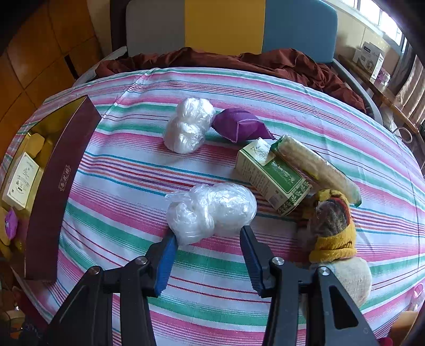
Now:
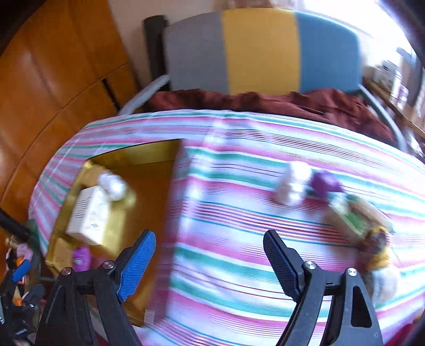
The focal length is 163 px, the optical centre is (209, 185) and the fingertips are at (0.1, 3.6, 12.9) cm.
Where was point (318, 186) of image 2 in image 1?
[226, 127]
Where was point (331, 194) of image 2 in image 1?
[252, 140]
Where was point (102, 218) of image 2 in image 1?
[28, 182]
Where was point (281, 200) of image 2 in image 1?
[171, 146]
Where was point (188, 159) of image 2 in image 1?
[99, 115]
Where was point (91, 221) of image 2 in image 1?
[16, 185]
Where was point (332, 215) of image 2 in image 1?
[244, 165]
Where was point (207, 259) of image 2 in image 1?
[82, 216]
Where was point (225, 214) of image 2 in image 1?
[109, 165]
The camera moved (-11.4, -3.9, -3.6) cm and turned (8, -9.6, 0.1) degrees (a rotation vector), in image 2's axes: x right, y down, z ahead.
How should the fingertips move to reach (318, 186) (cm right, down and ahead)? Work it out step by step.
Match in image 1: (226, 127)
Lens distortion: too large to triangulate
Depth ≈ 19.7 cm
Right of the camera ≈ 15.6 cm
Down from the camera ≈ 0.1 cm
From the fingertips = (right, down, depth) − fingertips = (15.6, 0.1, 19.7) − (0.1, 3.6, 12.9) = (15.5, -3.5, 6.8) cm
Is that point where the fingertips would close? no
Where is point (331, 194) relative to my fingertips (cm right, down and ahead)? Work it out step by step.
Match in image 1: (252, 140)
Lens distortion: too large to triangulate
Depth ≈ 18.5 cm
Right of the camera ≈ 17.5 cm
Down from the camera ≈ 1.2 cm
From the fingertips = (right, down, depth) − fingertips = (17.5, 1.2, 18.5) − (0.1, 3.6, 12.9) = (17.4, -2.4, 5.6) cm
Is that point where the fingertips would close? no
